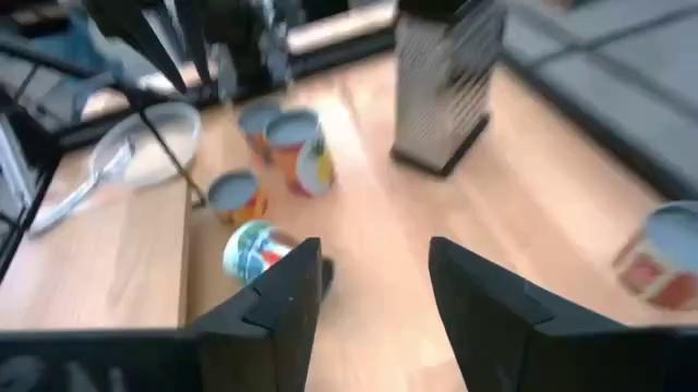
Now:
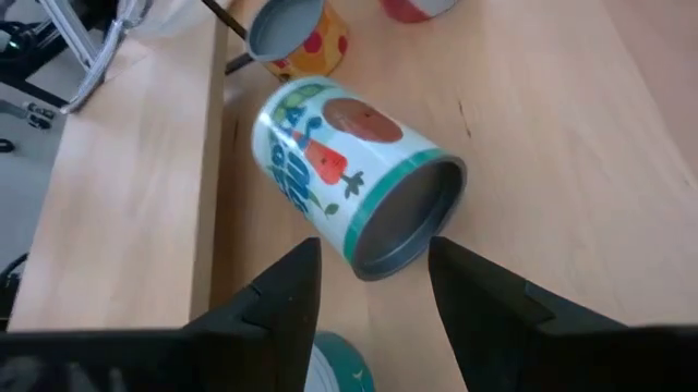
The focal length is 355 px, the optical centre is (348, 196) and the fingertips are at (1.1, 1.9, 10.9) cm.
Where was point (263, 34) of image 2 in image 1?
[215, 194]
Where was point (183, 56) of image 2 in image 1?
[156, 199]
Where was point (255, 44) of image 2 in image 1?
[210, 199]
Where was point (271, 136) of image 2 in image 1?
[239, 247]
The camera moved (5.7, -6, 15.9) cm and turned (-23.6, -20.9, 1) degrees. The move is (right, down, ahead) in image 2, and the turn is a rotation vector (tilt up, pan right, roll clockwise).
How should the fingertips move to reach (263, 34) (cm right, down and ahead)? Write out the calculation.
Match in image 1: (215, 194)
Lens distortion: small
Without the rotation = (215, 194) rotated by (23.6, 20.9, -1) degrees = (345, 44)
Disparity in x = 345 - 263 = 82 px
Pixels from centre = 345 - 348 = -3 px
Depth = (focal length * move right - pixels from centre * move ahead) / disparity = (355 * 5.7 - (-3) * 15.9) / 82 = (2023.5 - (-47.7)) / 82 = 2071.2 / 82 = 25.3 cm
Right of the camera = (x - centre x) * depth / focal length = (263 - 348) * 25.3 / 355 = -6.1 cm
Down from the camera = (y - centre y) * depth / focal length = (34 - 196) * 25.3 / 355 = -11.5 cm
Offset = (right, down, depth) - fingertips = (-6.1, -11.5, 25.3) - (1.1, 1.9, 10.9) = (-7.2, -13.4, 14.4) cm
Between the fingers? no
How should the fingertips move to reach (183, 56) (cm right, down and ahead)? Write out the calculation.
Match in image 1: (156, 199)
Lens distortion: small
Without the rotation = (156, 199) rotated by (23.6, 20.9, -1) degrees = (293, 54)
Disparity in x = 293 - 183 = 110 px
Pixels from centre = 293 - 348 = -55 px
Depth = (focal length * move right - pixels from centre * move ahead) / disparity = (355 * 5.7 - (-55) * 15.9) / 110 = (2023.5 - (-874.5)) / 110 = 2898 / 110 = 26.3 cm
Right of the camera = (x - centre x) * depth / focal length = (183 - 348) * 26.3 / 355 = -12.2 cm
Down from the camera = (y - centre y) * depth / focal length = (56 - 196) * 26.3 / 355 = -10.4 cm
Offset = (right, down, depth) - fingertips = (-12.2, -10.4, 26.3) - (1.1, 1.9, 10.9) = (-13.3, -12.3, 15.4) cm
Between the fingers? no
